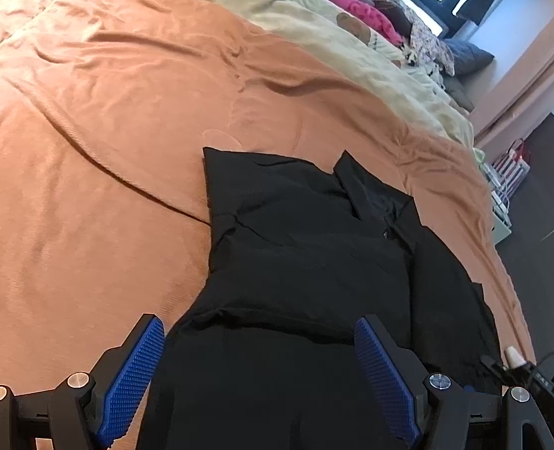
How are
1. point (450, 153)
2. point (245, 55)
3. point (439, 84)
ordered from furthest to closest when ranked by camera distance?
1. point (439, 84)
2. point (450, 153)
3. point (245, 55)

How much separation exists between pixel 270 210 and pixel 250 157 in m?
0.087

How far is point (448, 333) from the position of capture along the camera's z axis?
0.333 m

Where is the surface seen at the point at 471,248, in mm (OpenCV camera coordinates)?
(466, 52, 625)

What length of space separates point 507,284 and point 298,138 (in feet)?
2.301

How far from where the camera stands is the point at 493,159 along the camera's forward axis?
1405mm

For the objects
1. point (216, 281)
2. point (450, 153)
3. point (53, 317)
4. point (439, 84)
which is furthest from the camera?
point (439, 84)

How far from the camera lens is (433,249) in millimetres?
457

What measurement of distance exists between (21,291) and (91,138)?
0.167 meters

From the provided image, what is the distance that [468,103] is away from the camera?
4.839 feet

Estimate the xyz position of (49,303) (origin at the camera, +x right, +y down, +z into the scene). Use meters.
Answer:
(-0.146, 0.050, 0.154)

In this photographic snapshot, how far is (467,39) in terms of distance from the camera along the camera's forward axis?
161.8cm

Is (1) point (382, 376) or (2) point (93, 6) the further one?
(2) point (93, 6)

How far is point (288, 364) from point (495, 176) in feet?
5.089

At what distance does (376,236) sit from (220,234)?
225 millimetres

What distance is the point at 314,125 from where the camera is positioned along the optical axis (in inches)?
20.57

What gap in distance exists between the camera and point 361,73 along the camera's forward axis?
741 mm

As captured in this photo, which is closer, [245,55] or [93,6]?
[93,6]

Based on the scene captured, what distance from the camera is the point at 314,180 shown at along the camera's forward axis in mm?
370

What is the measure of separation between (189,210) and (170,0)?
510mm

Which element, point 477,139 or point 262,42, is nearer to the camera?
point 262,42

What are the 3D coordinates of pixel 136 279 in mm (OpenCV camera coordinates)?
(-101, 39, 202)

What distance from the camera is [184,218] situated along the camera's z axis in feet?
0.853
